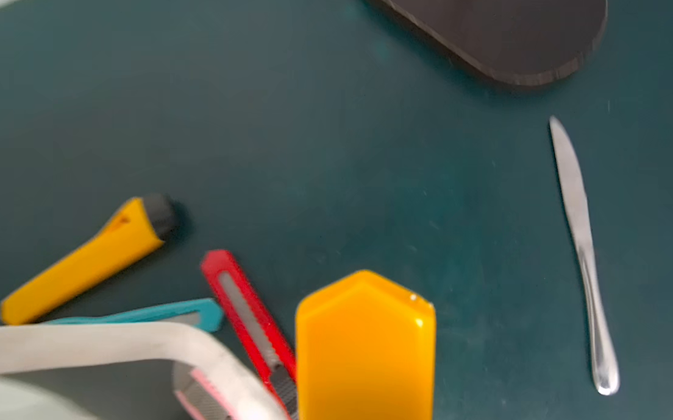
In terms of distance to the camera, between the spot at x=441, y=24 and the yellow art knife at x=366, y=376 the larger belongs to the spot at x=441, y=24.
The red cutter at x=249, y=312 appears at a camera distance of 30.0 centimeters.
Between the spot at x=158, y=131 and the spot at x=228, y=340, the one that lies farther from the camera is the spot at x=158, y=131.
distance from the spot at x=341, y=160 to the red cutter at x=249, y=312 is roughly 13.2 centimeters
